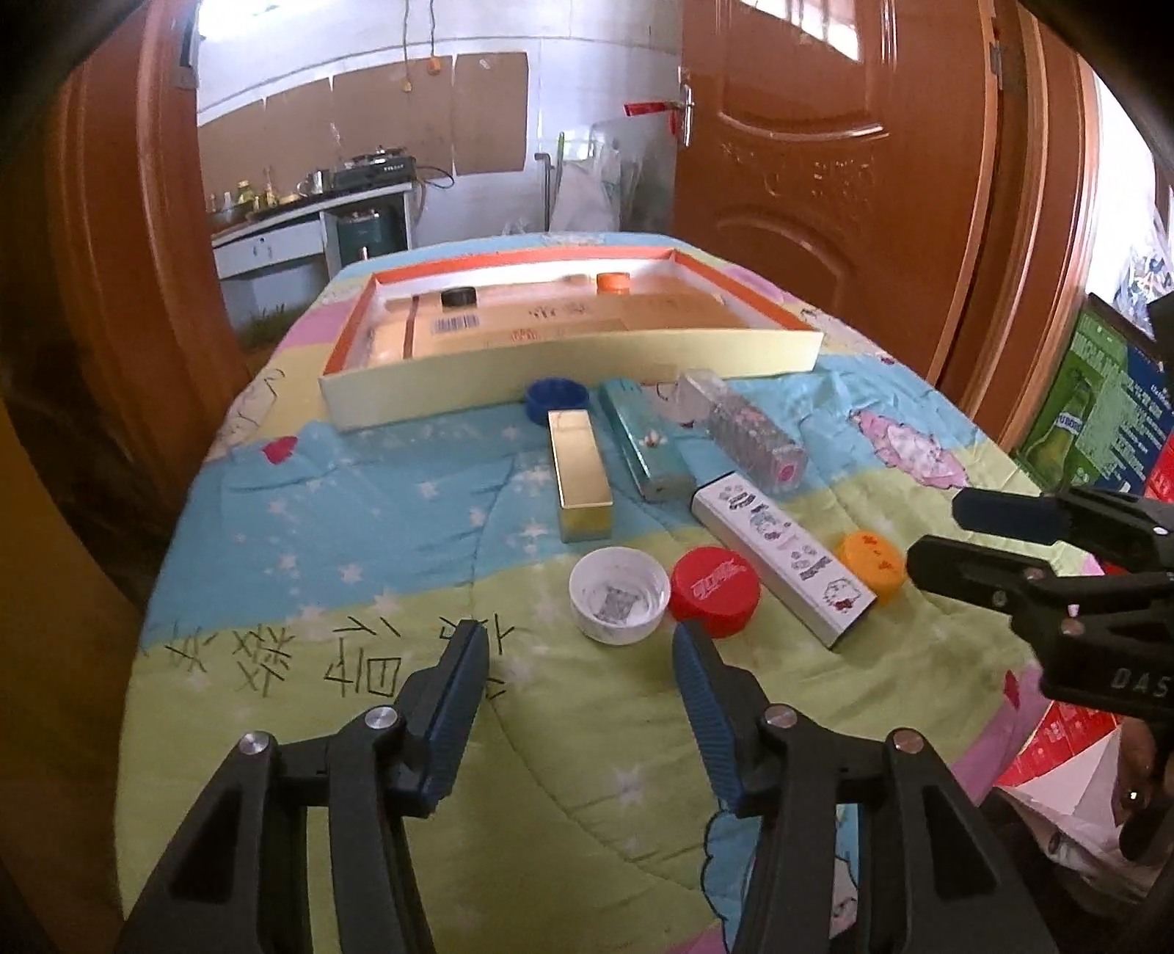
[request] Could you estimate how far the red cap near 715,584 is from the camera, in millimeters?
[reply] 136
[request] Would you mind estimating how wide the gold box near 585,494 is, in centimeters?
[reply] 1.8
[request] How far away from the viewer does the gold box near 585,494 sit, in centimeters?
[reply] 15.8
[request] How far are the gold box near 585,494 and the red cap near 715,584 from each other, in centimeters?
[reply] 5.5
